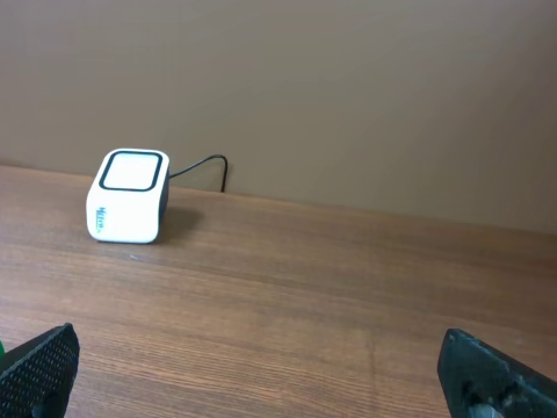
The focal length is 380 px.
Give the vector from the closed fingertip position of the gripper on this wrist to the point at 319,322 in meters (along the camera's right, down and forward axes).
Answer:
(0.046, 0.079, 0.287)

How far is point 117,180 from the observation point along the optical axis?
1.561 ft

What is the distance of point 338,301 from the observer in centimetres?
41.5

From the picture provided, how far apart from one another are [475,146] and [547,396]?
59.0 centimetres

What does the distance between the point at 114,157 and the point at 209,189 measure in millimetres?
183

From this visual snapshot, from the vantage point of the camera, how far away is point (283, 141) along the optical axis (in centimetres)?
60.4

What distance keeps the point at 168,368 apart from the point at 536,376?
0.29 m

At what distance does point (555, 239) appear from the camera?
0.61 metres

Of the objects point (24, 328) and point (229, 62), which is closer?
point (24, 328)

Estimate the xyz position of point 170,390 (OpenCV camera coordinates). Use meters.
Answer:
(-0.085, 0.142, 0.290)

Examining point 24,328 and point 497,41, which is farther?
point 497,41

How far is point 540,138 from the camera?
570 mm

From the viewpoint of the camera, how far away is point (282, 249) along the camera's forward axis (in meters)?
0.50

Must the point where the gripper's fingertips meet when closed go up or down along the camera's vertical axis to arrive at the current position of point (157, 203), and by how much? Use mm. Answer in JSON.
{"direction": "up", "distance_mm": 41}

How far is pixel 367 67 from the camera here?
1.791 ft

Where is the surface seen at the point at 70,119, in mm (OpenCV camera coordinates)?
(-354, -153, 618)

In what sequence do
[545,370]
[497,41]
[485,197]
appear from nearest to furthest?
[545,370], [497,41], [485,197]

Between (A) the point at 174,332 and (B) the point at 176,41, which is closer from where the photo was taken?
(A) the point at 174,332

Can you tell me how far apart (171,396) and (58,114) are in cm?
53.6

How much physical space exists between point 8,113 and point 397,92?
2.113ft

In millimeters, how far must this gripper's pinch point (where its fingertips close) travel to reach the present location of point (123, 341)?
282

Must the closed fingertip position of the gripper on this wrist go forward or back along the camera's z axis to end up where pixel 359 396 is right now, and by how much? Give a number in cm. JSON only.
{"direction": "forward", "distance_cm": 21.3}

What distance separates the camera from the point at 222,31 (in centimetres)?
54.0

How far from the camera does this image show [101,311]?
0.36 metres

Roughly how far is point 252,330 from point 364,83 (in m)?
0.39

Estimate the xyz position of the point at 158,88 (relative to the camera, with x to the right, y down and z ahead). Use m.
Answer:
(-0.190, -0.190, 0.584)

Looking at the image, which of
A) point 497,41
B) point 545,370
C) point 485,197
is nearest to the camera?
point 545,370
